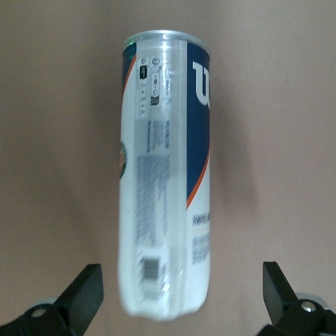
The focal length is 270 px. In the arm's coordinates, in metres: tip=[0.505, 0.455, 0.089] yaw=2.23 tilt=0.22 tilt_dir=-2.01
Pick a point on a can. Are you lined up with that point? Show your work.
Can: at (164, 175)
Spot straight below the gripper: (183, 266)
Gap right in the picture ≈ -0.010 m
Gap up in the picture ≈ 0.056 m
Picture right, in the arm's axes = (cos(yaw), sin(yaw)) = (cos(2.23), sin(2.23)) = (-0.612, 0.790)
Picture up, in the arm's axes = (-sin(yaw), cos(yaw)) = (-0.790, -0.612)
Move = gap right * picture right + gap up * picture up = -0.010 * (-0.612, 0.790) + 0.056 * (-0.790, -0.612) = (-0.038, -0.042) m
Target = tip + move = (0.505, 0.455) + (-0.038, -0.042) = (0.467, 0.413) m
Distance to move = sqrt((-0.038)^2 + (-0.042)^2) = 0.057 m
Lined up (within 0.02 m)? 0.057 >= 0.02, so no
